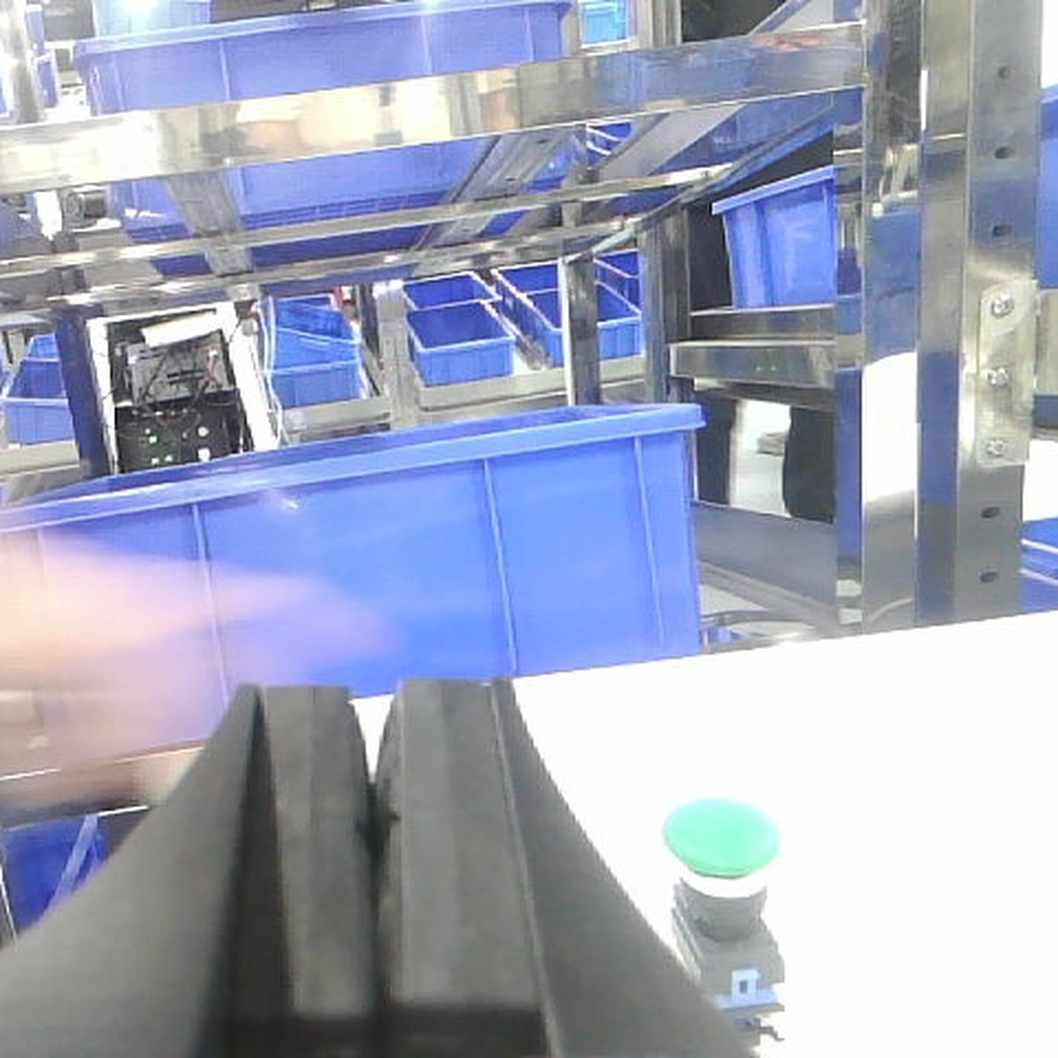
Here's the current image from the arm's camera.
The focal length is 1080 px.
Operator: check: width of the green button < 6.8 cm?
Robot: yes
